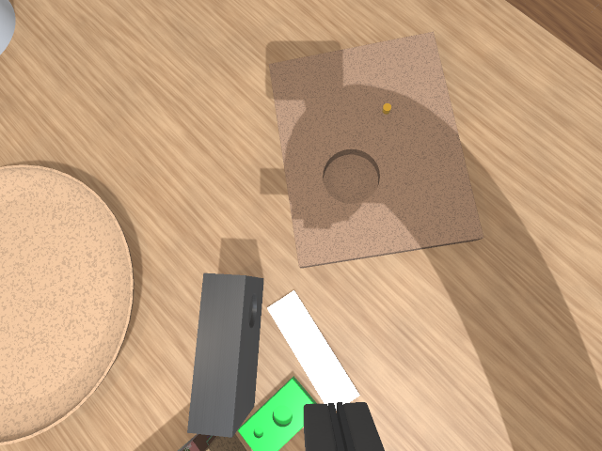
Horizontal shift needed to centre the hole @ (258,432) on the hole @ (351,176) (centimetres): 23.4
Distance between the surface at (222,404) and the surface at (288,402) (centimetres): 7.2
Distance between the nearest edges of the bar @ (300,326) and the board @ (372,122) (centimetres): 2.1
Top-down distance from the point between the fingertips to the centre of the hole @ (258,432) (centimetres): 10.1
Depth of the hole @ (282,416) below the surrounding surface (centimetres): 0.7
